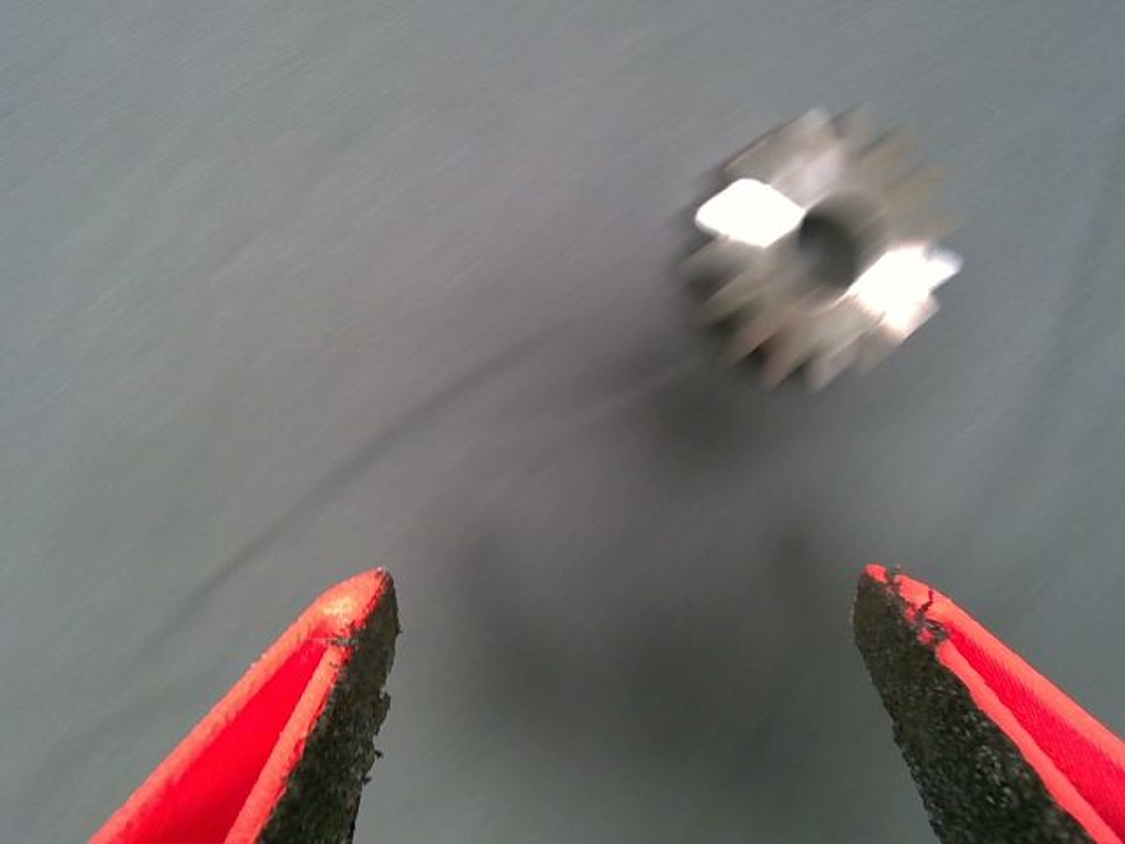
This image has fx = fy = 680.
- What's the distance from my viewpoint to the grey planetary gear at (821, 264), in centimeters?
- 11.4 cm
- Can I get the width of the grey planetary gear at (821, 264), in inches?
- 1.9 in
